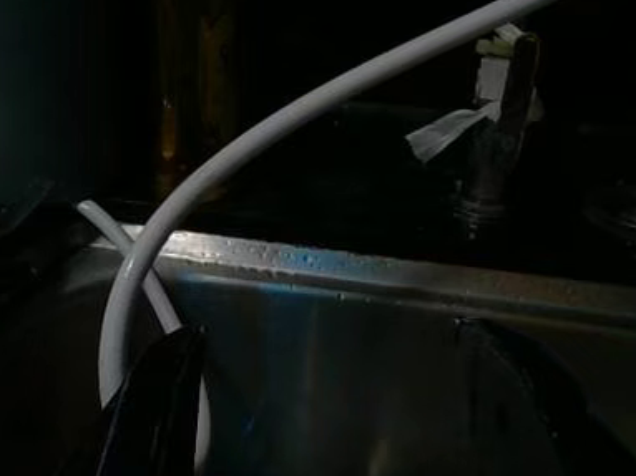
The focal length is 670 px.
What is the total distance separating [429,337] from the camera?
1.368 feet

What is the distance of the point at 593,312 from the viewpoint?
1.314 feet

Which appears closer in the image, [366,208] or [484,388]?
[484,388]

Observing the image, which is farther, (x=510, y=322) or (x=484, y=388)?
(x=510, y=322)

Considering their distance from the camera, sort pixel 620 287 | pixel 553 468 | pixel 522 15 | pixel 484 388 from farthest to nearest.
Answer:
pixel 620 287
pixel 522 15
pixel 484 388
pixel 553 468

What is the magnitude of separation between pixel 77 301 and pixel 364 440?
210 mm

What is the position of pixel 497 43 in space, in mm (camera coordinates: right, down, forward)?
(107, -116, 407)

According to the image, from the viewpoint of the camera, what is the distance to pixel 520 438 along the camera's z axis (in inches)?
3.36

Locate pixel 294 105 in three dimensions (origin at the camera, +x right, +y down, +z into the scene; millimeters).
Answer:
(-10, -59, 301)

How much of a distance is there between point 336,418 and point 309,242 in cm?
12.2

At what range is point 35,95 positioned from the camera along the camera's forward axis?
0.388 m

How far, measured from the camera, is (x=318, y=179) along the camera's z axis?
19.08 inches

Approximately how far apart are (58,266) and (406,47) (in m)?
0.250

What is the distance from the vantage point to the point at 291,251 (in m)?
0.425

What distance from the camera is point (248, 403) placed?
0.454 m

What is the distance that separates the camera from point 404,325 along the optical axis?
417mm

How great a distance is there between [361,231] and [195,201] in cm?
17.1

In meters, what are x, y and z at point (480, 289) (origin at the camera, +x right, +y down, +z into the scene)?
(0.098, 0.031, 0.410)

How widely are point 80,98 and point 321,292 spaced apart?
19.0 cm

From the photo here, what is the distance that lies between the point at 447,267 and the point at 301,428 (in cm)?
15.0

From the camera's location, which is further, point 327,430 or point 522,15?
point 327,430

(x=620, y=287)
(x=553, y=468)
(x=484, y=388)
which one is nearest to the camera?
(x=553, y=468)

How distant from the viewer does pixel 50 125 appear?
399 millimetres
